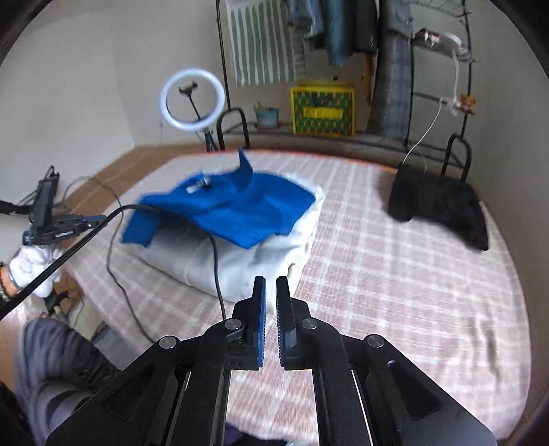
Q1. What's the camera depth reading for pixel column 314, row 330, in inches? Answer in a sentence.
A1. In camera coordinates, pixel column 314, row 330 has a depth of 2.8 inches.

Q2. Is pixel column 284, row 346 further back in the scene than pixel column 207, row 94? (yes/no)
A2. No

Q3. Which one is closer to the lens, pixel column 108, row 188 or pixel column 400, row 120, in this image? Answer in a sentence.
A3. Of the two, pixel column 108, row 188 and pixel column 400, row 120, the one nearest the camera is pixel column 400, row 120.

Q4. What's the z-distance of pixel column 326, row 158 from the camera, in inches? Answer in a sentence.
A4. The distance from the camera to pixel column 326, row 158 is 23.1 inches.

